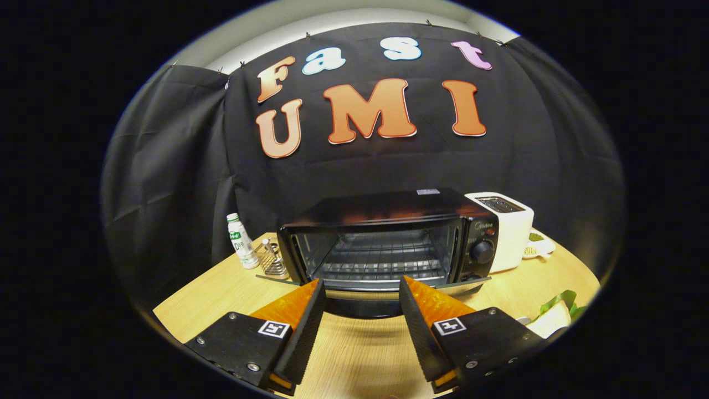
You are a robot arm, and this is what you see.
What is the depth value of the black toaster oven located at 388,210? I need it in inches. No need to be exact. Return JSON.
Answer:
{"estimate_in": 10}
Find a white pop-up toaster. Give the pixel, then the depth in inches. Return JSON.
Answer:
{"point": [512, 221], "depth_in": 10}
